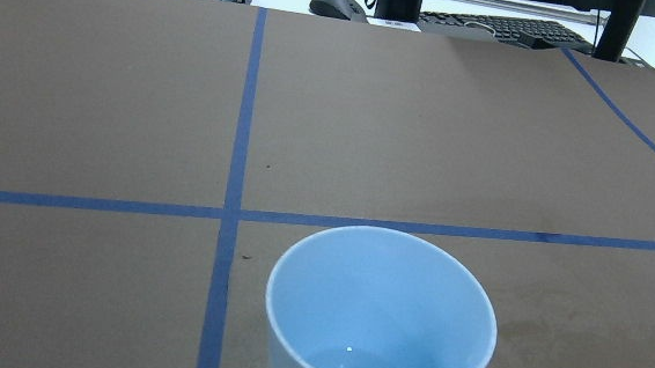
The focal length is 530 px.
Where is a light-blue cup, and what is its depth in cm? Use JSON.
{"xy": [382, 322], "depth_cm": 23.3}
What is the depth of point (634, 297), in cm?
34.2
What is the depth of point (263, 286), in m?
0.29
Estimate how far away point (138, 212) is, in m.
0.32
